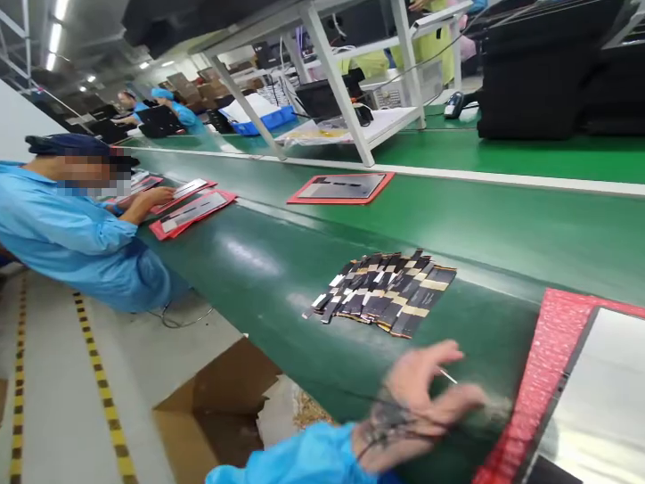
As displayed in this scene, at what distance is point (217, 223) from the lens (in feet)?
2.94

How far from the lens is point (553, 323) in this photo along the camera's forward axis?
28.6 centimetres

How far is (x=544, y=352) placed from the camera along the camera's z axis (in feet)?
0.88

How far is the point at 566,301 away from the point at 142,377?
1620 mm

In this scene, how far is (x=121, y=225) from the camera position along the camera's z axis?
108.7 centimetres

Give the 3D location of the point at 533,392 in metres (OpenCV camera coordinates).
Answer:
(0.205, 0.194, 0.250)

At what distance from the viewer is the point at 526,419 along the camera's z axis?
237 millimetres

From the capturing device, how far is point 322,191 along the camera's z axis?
825mm

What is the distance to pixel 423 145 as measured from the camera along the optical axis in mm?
997

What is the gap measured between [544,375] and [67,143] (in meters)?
1.44

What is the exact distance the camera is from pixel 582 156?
22.33 inches

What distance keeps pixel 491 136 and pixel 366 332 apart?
2.504ft

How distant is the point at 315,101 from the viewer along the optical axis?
38.81 inches

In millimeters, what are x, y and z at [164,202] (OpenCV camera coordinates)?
(-638, -216, 1199)

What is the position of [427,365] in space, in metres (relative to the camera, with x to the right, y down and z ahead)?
(0.101, 0.158, 0.257)

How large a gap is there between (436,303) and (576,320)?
0.16 m
